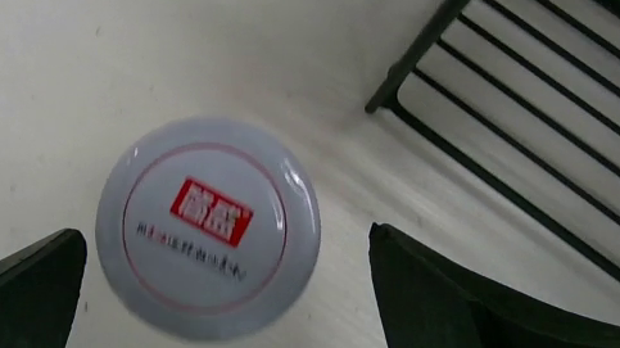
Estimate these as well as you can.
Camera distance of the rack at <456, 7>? roughly 0.184 metres
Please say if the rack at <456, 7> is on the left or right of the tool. right
